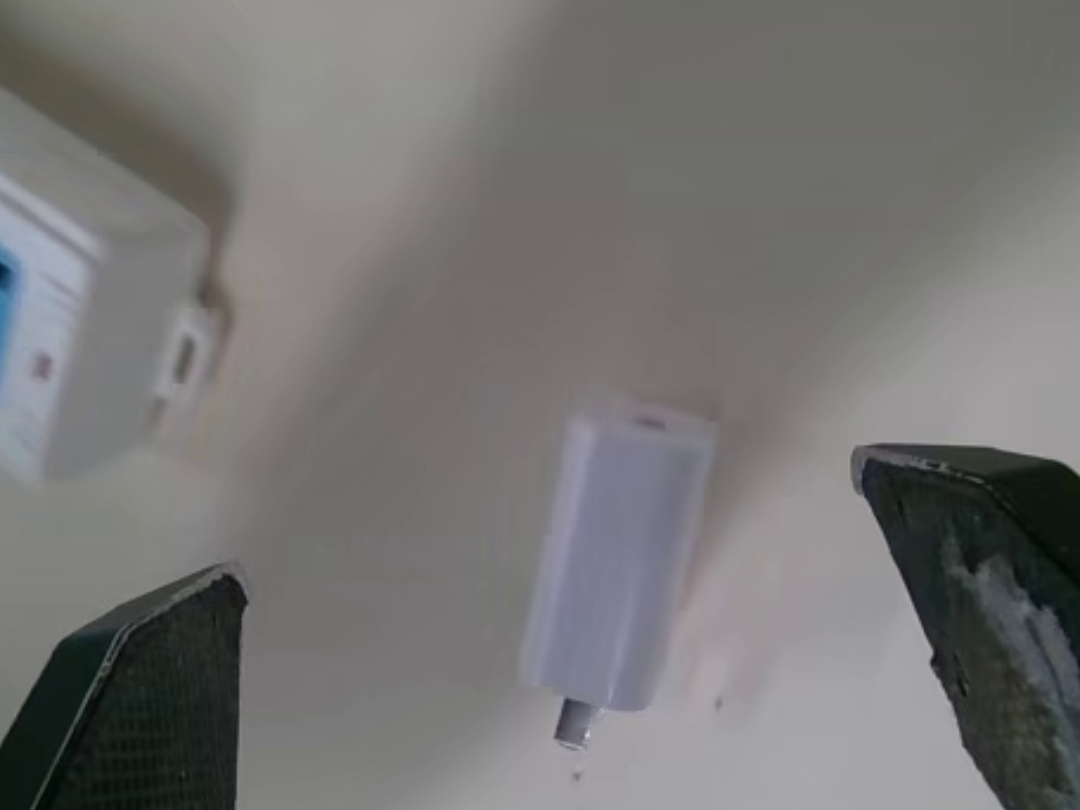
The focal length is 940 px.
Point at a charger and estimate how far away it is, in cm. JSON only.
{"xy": [626, 515], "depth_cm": 16.5}
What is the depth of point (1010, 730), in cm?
7.8
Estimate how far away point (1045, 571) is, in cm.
7.0
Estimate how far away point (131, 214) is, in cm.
17.7
